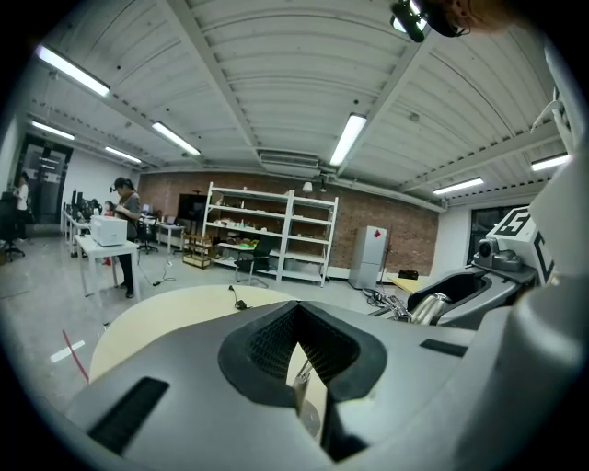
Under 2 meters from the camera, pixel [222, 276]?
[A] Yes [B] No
B
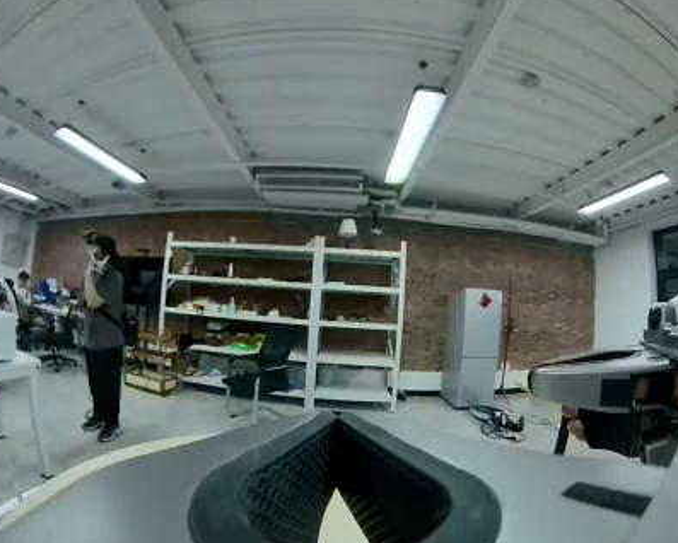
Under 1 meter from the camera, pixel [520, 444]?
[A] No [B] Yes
A
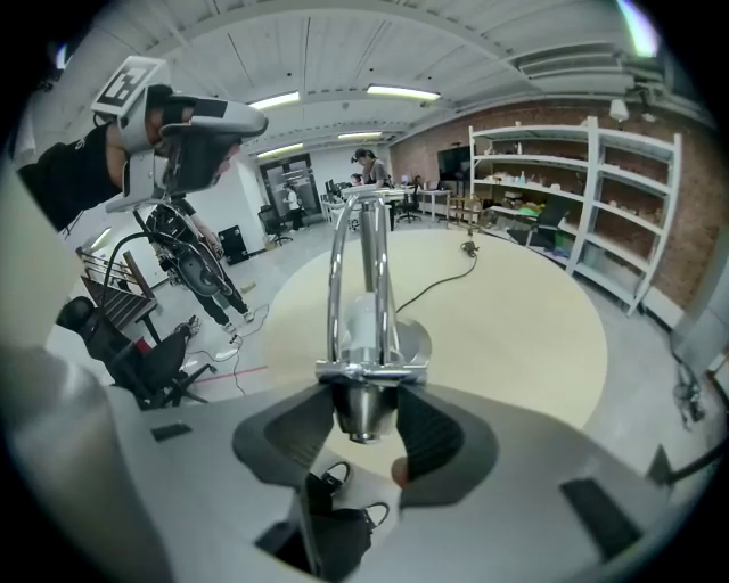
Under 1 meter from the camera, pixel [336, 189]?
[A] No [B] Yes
A
